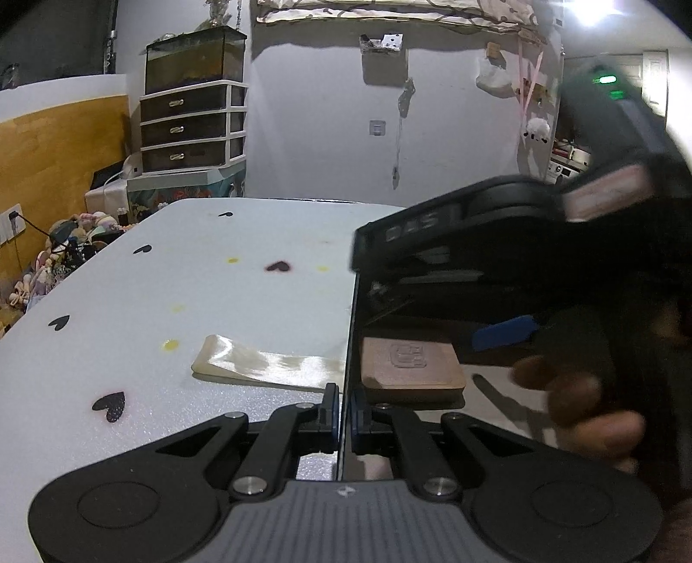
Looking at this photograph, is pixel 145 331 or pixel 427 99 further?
pixel 427 99

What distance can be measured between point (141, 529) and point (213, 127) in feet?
3.429

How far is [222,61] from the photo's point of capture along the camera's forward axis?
27.41 inches

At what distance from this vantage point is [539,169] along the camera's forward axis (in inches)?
38.41

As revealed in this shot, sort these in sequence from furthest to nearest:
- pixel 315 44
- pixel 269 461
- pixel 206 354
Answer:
pixel 315 44 > pixel 206 354 > pixel 269 461

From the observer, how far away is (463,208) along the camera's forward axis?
0.327 feet

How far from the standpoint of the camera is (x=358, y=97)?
917 mm

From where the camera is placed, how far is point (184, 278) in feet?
1.095

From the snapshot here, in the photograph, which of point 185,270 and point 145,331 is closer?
point 145,331

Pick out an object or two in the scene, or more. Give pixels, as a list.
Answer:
- black box [353, 328]

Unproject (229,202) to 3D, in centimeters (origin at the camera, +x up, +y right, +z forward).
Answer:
(22.0, -22.5, 57.0)

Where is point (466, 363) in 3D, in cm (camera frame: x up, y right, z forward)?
(-3.9, 9.8, 24.9)

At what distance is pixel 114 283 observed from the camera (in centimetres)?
31.9

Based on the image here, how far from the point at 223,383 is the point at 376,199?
1.040 meters

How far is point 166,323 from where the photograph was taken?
0.878 feet

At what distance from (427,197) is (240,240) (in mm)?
874

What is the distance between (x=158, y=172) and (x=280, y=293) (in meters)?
0.889

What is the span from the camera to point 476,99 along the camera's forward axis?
0.865 metres
